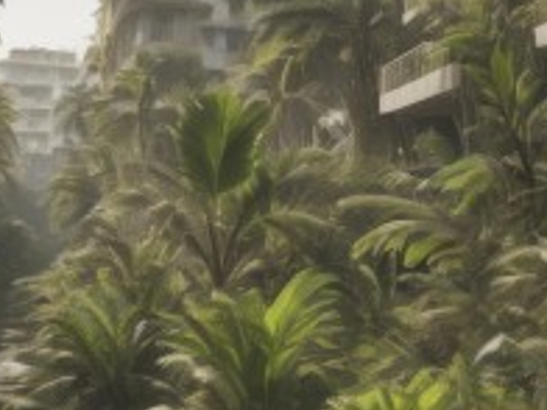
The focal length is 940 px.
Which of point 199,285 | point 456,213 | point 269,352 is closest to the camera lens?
point 269,352

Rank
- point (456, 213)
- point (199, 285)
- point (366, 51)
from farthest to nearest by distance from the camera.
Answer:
point (366, 51) → point (199, 285) → point (456, 213)

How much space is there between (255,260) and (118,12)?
37.6m

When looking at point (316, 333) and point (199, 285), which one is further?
point (199, 285)

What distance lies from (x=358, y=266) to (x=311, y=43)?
9577mm

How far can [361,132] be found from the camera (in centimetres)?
2598

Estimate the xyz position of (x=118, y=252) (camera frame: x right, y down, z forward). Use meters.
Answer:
(-2.97, 0.89, 18.17)

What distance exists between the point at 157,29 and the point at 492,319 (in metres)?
40.2

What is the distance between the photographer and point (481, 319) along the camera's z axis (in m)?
11.5

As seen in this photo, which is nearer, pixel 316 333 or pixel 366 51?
pixel 316 333

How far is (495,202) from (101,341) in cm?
636

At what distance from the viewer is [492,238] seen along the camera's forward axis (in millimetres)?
13184

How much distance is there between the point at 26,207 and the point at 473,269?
64.4m

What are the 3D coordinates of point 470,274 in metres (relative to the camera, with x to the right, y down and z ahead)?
(2.72, 0.95, 13.03)

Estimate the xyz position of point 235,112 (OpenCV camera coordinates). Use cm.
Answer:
(-55, -135, 1371)

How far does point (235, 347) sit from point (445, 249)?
196 inches

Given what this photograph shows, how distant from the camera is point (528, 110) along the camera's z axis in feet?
45.2

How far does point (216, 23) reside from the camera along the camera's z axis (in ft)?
164

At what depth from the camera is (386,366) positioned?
1100 cm

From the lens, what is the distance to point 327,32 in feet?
79.6

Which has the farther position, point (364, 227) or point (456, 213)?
point (364, 227)

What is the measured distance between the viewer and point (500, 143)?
15.6 metres

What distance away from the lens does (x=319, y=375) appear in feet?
32.9
